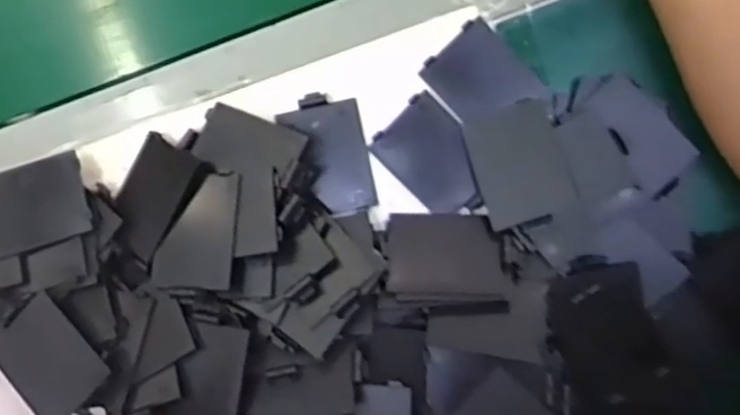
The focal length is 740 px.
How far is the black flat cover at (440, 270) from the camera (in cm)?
39.7
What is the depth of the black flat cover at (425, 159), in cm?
40.3
